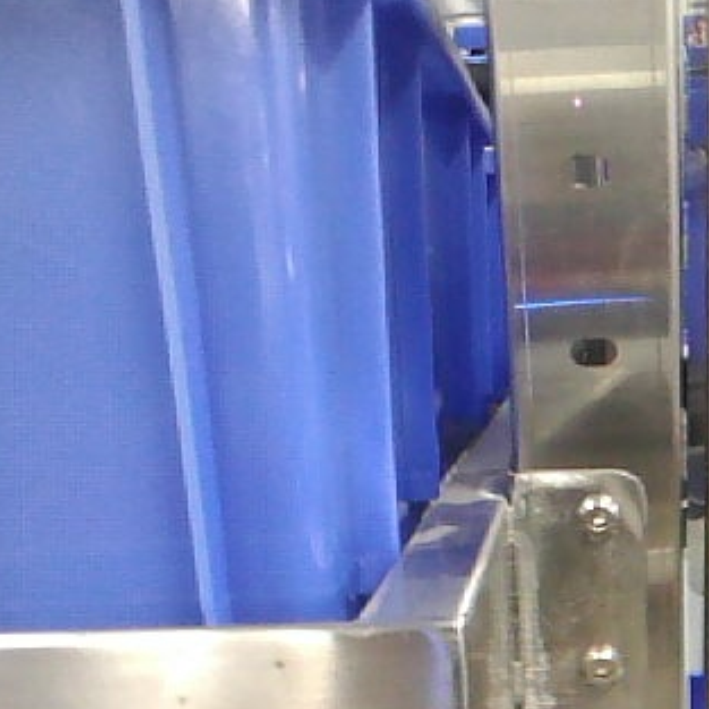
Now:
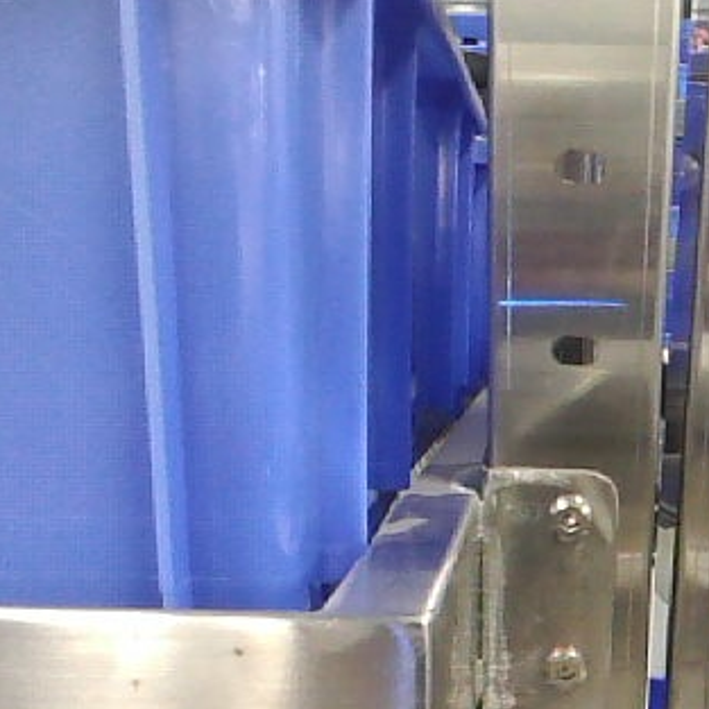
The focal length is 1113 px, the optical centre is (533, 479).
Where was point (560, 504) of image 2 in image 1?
[588, 504]
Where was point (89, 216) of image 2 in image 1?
[112, 249]
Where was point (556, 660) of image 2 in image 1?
[592, 659]
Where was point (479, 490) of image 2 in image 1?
[507, 495]
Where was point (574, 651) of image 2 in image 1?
[610, 649]
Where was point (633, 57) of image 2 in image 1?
[632, 57]
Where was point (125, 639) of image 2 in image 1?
[169, 658]
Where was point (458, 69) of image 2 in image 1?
[462, 82]
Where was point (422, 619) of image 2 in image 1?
[456, 623]
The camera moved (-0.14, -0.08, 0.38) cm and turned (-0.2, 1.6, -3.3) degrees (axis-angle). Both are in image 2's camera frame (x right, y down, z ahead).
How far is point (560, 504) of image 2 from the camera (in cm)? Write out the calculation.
Same point in image 1: (588, 504)
Lens distortion: small
With the camera's turn undone = (588, 504) rotated by (0.2, -1.6, 3.3) degrees = (555, 502)
Shift in x = 555 - 560 = -5 px, too small to triangulate
Depth ≈ 33.6 cm
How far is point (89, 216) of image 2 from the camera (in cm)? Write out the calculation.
Same point in image 1: (112, 249)
Lens distortion: small
With the camera's turn undone = (112, 249) rotated by (0.2, -1.6, 3.3) degrees = (90, 217)
Shift in x = 90 - 89 = 1 px, too small to triangulate
Depth ≈ 23.0 cm
